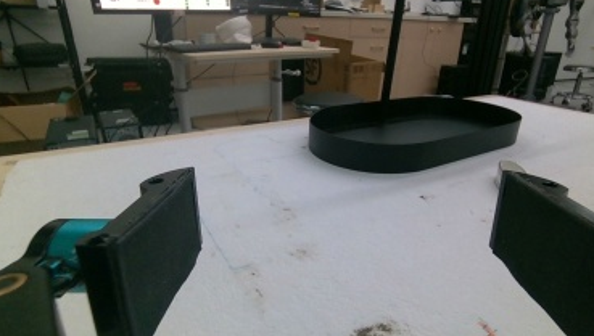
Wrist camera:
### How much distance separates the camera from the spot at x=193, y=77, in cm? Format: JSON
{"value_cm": 243.7}

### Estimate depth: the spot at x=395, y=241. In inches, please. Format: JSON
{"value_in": 9.0}

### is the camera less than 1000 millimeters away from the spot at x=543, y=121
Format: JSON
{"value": true}

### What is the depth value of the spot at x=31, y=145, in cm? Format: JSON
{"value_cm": 198.7}

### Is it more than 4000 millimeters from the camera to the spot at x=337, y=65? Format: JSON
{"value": false}

